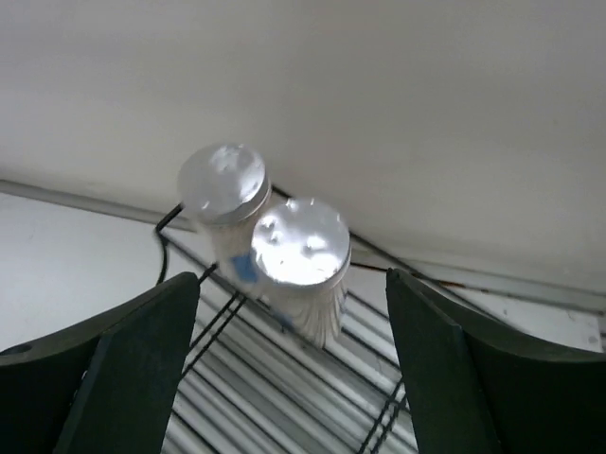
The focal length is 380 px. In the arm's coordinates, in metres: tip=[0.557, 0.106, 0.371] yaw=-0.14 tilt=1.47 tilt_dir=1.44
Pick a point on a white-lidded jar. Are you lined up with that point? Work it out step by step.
White-lidded jar: pixel (301, 245)
Going straight down, the gripper lands at: (310, 410)
Offset right in the image ~ 0.002 m
Offset up in the image ~ 0.040 m
Image right, in the arm's axes = (cos(yaw), sin(yaw)) = (cos(-0.14), sin(-0.14)) = (0.990, -0.140)
Image up, in the arm's axes = (-sin(yaw), cos(yaw)) = (0.140, 0.990)
Move = offset right * image right + offset up * image up = 0.002 * (0.990, -0.140) + 0.040 * (0.140, 0.990) = (0.008, 0.039) m
New position = tip + move = (0.557, 0.106) + (0.008, 0.039) = (0.565, 0.145) m
Distance to move = sqrt(0.008**2 + 0.039**2) = 0.040 m
Lined up (within 0.02 m)? 0.040 >= 0.02, so no
